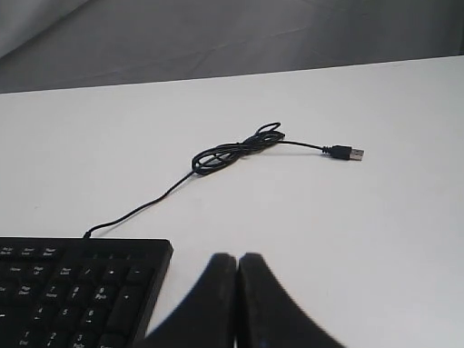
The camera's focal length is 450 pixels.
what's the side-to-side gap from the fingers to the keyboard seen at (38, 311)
0.14 metres to the left to line up with the keyboard.
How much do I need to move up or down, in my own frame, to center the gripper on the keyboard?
A correction of 0.12 metres down.
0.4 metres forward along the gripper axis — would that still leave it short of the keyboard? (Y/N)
N.
